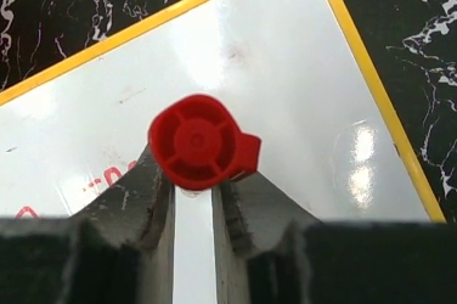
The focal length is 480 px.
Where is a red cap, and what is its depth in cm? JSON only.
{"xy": [199, 146], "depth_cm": 9.1}
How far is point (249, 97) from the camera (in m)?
0.22
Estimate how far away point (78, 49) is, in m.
0.50
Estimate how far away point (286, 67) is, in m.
0.21
